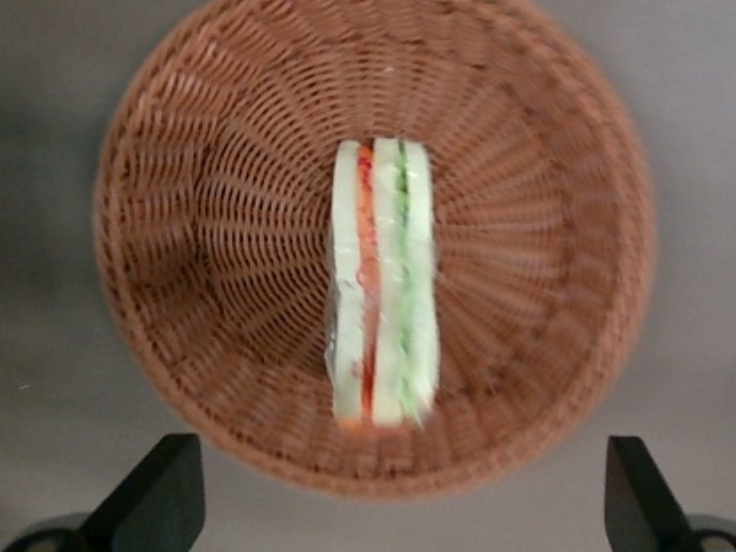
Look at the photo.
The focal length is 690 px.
**How far forward along the tool axis does the sandwich at (382, 283) sit relative to the gripper's fingertips? I need it in millimeters. Leave out the unit.**
169

**right shift needed to reach the sandwich at (382, 283)? Reply YES or NO.**
NO.

